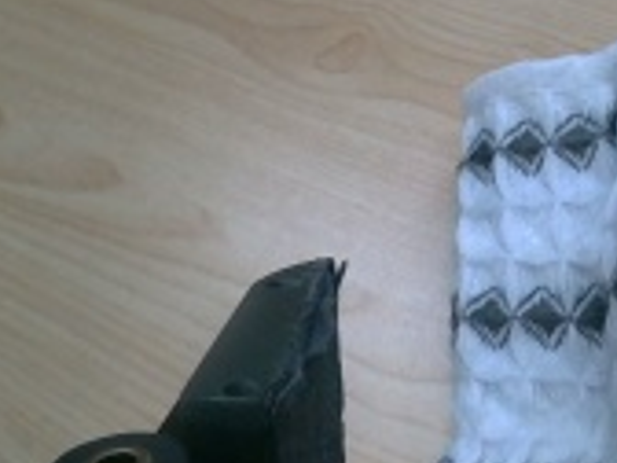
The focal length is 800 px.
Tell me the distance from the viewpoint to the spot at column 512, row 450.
6.0 in
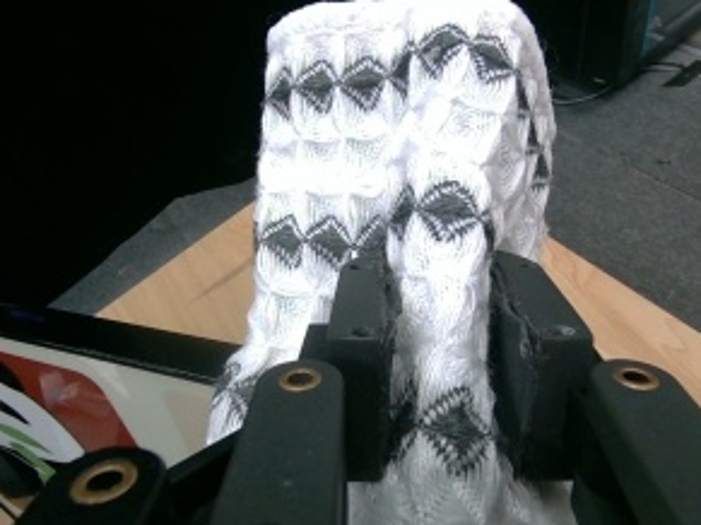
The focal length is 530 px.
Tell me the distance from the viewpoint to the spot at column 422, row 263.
3.4 in
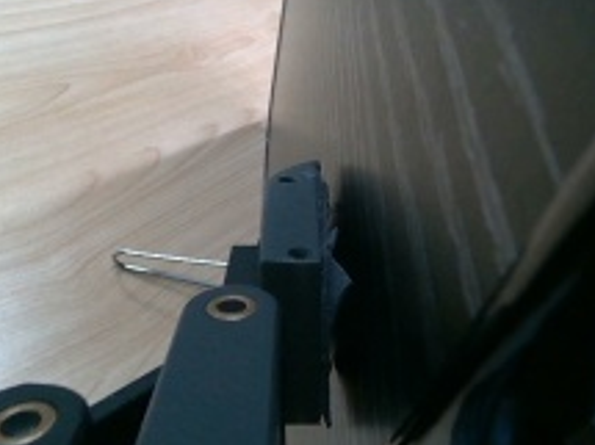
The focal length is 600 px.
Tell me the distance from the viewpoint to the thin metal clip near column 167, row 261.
12.2 in
